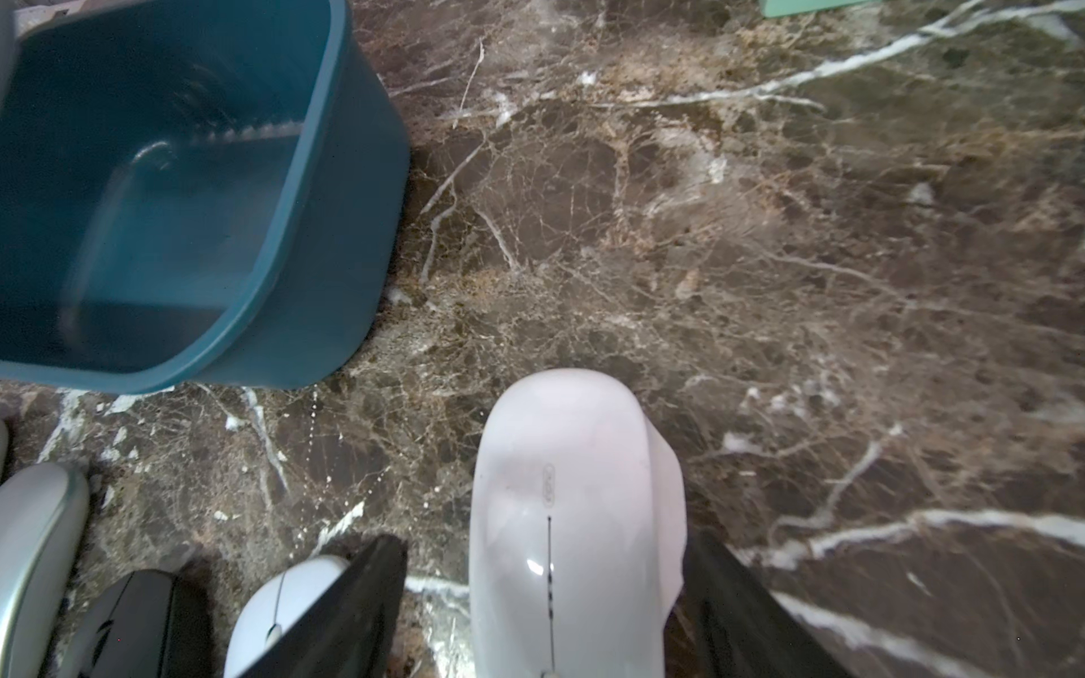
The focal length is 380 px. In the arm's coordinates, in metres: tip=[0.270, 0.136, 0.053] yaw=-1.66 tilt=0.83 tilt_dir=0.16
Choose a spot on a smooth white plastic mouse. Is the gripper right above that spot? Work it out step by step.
Smooth white plastic mouse: at (578, 500)
Spot straight below the gripper: (550, 550)
Error right in the picture ~ 0.008 m
Error up in the picture ~ 0.012 m
Picture right, in the arm's axes = (cos(yaw), sin(yaw)) = (cos(-1.66), sin(-1.66)) = (-0.089, -0.996)
Picture up, in the arm's axes = (-sin(yaw), cos(yaw)) = (0.996, -0.089)
Move = error right * picture right + error up * picture up = 0.008 * (-0.089, -0.996) + 0.012 * (0.996, -0.089) = (0.011, -0.009) m
Goal = tip + move = (0.270, 0.136) + (0.011, -0.009) = (0.281, 0.127) m
Length of the move = sqrt(0.011**2 + (-0.009)**2) = 0.014 m
Lined up (within 0.02 m)? 0.014 < 0.02, so yes
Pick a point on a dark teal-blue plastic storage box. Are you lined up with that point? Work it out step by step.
Dark teal-blue plastic storage box: at (205, 151)
Spot straight below the gripper: (550, 550)
Error right in the picture ~ -0.229 m
Error up in the picture ~ 0.199 m
Picture right, in the arm's axes = (cos(yaw), sin(yaw)) = (cos(-1.66), sin(-1.66)) = (-0.089, -0.996)
Picture up, in the arm's axes = (-sin(yaw), cos(yaw)) = (0.996, -0.089)
Move = error right * picture right + error up * picture up = -0.229 * (-0.089, -0.996) + 0.199 * (0.996, -0.089) = (0.219, 0.210) m
Goal = tip + move = (0.270, 0.136) + (0.219, 0.210) = (0.489, 0.346) m
Length of the move = sqrt(0.219**2 + 0.210**2) = 0.303 m
Lined up (within 0.02 m)? 0.303 >= 0.02, so no
